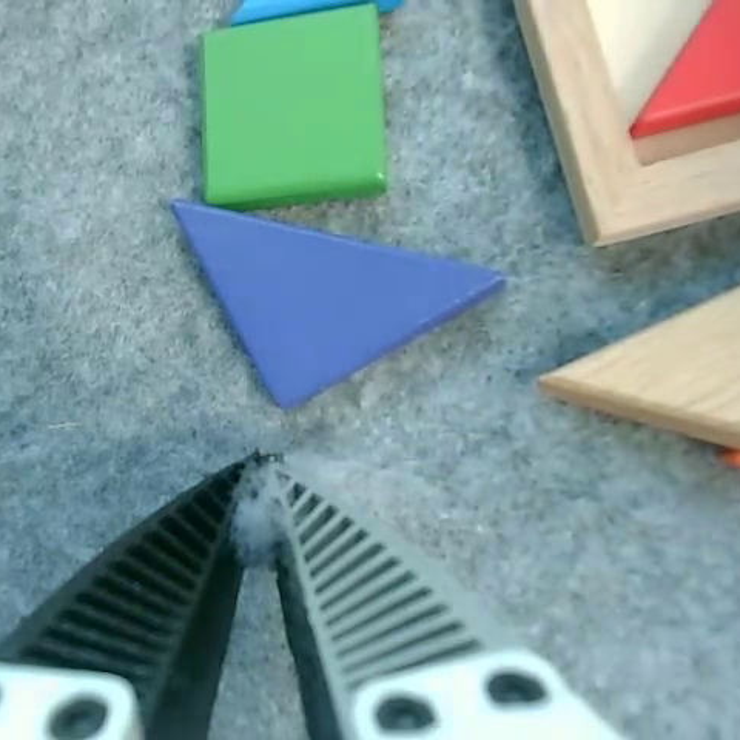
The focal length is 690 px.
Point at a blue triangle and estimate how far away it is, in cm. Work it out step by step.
Position in the image: (319, 301)
Opposite edges: (302, 402), (339, 237)
Size in pixels = √((339 - 302)² + (402 - 237)²) = 169 px
Real size ≈ 3.1 cm
Depth = focal length × real size / size in pixels = 690 × 3.1 / 169 = 12.7 cm
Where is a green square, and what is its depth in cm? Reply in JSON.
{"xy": [295, 105], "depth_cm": 13.0}
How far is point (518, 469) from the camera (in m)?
0.126
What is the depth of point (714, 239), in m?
0.123
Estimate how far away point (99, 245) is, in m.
0.145
